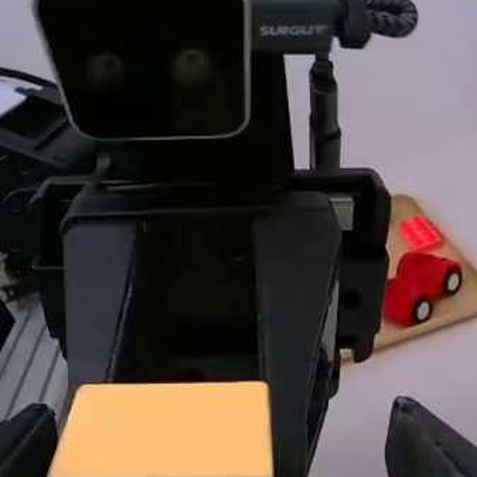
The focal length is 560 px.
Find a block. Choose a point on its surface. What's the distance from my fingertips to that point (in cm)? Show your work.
Where the fingertips would meet: pixel (220, 430), depth ~ 9.5 cm
Block: pixel (162, 462), depth ~ 7.8 cm
Ahead = object depth - fingertip depth = 7.8 - 9.5 = -1.7 cm
Right of the fingertips ~ -0.8 cm
Down from the fingertips ~ -0.2 cm
Total distance = sqrt(ahead**2 + right**2 + down**2) = sqrt((-1.7)**2 + (-0.8)**2 + (-0.2)**2) = 1.9 cm
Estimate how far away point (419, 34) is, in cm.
77.9
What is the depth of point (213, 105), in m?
0.12
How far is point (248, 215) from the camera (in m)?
0.14
